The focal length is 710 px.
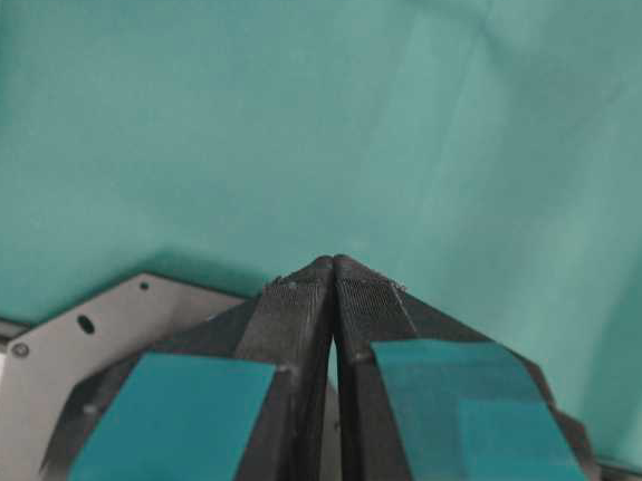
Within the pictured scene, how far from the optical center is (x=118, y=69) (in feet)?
1.288

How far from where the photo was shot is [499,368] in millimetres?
95

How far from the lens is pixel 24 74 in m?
0.389

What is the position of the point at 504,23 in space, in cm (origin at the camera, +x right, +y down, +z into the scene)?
(10.3, -12.2, 40.1)

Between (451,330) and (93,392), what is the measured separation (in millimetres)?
54

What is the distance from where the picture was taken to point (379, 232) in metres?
0.427

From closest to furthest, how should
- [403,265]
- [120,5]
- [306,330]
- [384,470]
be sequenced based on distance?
1. [384,470]
2. [306,330]
3. [120,5]
4. [403,265]

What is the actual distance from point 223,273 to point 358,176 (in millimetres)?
99

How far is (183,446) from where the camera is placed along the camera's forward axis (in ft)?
0.296

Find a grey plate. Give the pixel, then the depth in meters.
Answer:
(89, 330), 0.416 meters

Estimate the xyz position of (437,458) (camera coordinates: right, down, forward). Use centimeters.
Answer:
(1.5, 2.7, 8.9)

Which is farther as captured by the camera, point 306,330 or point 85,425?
point 306,330

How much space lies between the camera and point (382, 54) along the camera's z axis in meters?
0.400

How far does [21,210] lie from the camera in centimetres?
40.9

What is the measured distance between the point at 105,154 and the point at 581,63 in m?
0.277

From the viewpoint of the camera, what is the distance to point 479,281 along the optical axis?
0.441m

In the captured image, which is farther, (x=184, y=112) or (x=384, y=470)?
(x=184, y=112)

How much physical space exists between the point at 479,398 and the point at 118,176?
1.147 feet
